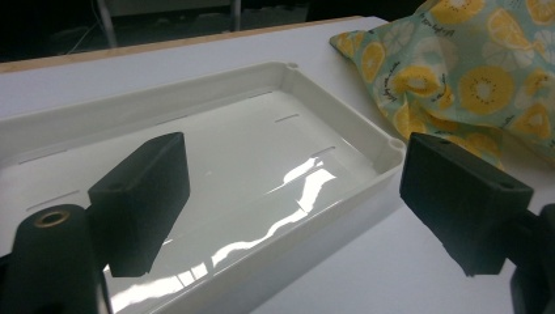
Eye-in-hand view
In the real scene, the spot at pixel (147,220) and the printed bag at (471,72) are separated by 347 millimetres, point to point.
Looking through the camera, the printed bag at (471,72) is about 300 millimetres away.
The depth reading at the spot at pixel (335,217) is 240 millimetres.
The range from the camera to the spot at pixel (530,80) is 276 millimetres.
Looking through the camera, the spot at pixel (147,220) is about 74 millimetres away.
